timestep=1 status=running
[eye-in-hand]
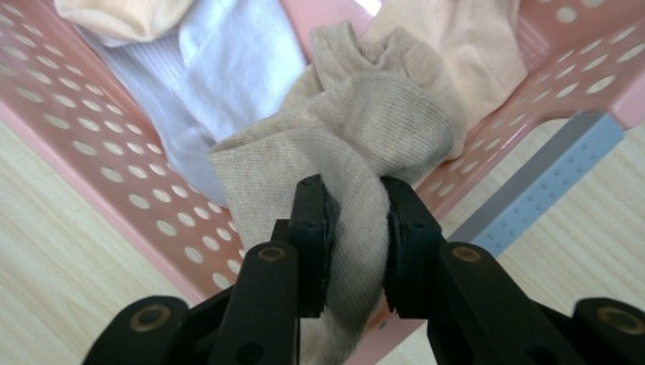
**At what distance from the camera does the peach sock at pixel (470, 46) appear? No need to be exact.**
roughly 0.18 meters

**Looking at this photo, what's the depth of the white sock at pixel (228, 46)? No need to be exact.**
roughly 0.17 meters

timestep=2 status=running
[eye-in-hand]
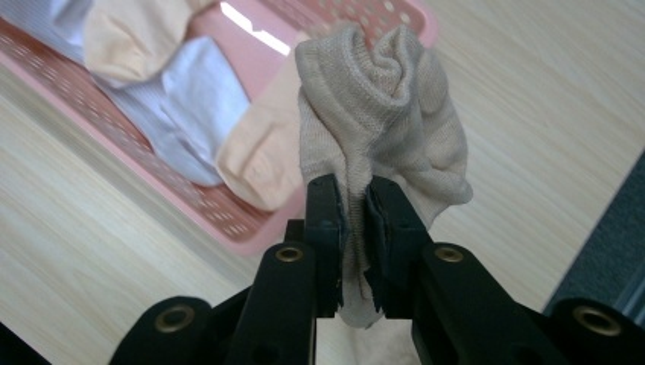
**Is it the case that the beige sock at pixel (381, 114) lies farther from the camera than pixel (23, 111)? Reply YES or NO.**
NO

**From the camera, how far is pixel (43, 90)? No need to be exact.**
roughly 0.21 meters

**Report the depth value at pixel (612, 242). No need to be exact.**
roughly 0.90 meters

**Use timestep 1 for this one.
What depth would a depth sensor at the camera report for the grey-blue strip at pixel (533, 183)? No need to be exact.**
roughly 0.11 meters

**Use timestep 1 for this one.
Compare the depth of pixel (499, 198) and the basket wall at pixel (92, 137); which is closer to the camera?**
pixel (499, 198)

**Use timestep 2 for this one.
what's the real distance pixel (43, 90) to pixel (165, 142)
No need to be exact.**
roughly 0.08 meters

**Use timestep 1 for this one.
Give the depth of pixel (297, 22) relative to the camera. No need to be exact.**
roughly 0.19 meters

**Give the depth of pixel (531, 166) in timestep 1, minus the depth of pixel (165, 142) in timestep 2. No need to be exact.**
-0.16 meters

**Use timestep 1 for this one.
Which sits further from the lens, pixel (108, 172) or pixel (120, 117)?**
pixel (120, 117)

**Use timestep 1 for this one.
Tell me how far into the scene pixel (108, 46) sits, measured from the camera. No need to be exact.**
roughly 0.18 meters

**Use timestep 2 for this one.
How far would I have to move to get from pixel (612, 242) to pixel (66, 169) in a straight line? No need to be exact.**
roughly 1.21 meters

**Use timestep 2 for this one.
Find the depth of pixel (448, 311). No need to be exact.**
roughly 0.06 meters

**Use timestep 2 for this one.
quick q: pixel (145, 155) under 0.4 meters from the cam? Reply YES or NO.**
YES

